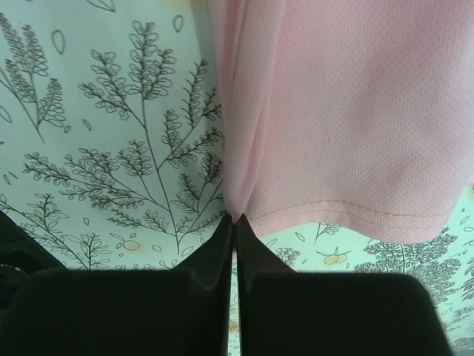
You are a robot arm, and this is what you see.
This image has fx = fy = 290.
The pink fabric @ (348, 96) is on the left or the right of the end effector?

Right

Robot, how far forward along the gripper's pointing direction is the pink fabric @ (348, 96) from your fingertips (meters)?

About 0.011 meters

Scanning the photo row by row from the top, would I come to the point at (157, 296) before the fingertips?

No

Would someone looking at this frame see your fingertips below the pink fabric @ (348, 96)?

Yes

